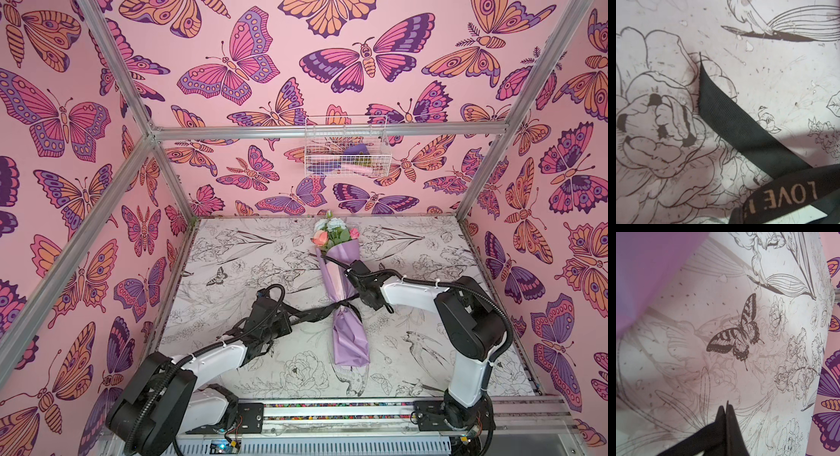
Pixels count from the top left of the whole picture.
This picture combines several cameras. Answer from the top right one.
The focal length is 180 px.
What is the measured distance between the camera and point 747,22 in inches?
5.48

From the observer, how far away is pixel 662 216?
10.2cm

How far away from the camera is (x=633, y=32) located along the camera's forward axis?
106 mm

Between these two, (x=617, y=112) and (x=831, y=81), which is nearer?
(x=617, y=112)

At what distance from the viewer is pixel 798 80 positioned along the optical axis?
0.156m

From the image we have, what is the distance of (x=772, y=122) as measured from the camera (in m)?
0.140

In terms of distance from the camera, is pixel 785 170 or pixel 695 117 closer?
pixel 695 117

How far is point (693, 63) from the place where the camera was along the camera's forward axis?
118mm

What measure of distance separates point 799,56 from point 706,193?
0.129 metres

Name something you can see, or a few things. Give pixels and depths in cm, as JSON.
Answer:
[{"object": "black ribbon", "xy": [774, 150], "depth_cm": 13.3}]

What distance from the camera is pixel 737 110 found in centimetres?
12.6

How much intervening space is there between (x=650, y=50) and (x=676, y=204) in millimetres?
82

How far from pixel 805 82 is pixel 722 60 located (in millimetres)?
80

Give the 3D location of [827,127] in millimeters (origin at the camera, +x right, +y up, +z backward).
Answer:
(94, -14, -167)

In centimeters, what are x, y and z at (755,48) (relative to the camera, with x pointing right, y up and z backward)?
(2.1, 4.6, -14.0)

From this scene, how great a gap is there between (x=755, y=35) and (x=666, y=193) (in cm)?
11.8

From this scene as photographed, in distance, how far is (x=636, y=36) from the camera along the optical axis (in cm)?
10.6

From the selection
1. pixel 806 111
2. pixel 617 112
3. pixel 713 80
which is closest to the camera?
pixel 617 112
